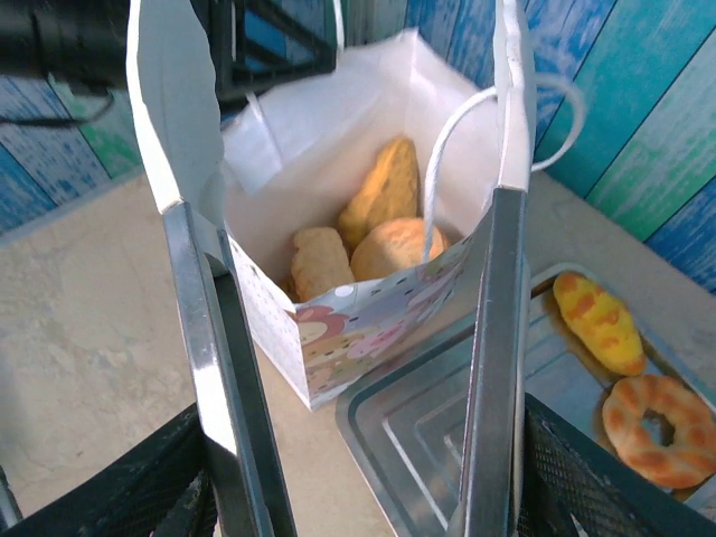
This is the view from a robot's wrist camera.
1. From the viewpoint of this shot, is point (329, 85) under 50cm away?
yes
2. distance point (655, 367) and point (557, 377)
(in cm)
11.1cm
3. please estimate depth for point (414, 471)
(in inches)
16.4in
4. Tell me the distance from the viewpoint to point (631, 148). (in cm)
52.2cm
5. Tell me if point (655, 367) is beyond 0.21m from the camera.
yes
